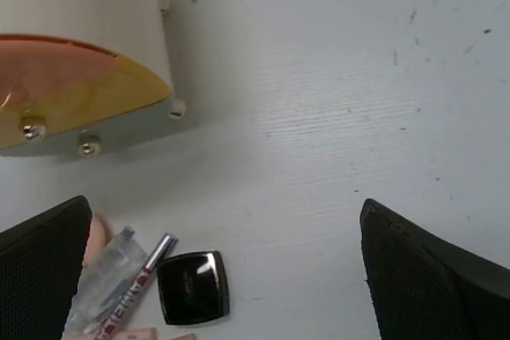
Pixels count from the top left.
Relative to the gripper, how far over to the left or right is the square compact at (192,287), in inches? Leave out the unit. Use signs: + is right.
-1.7
What is the projected distance from the fingertips to the square compact at (192,287) along the approach direction, in inches? Leave out the unit.
3.8
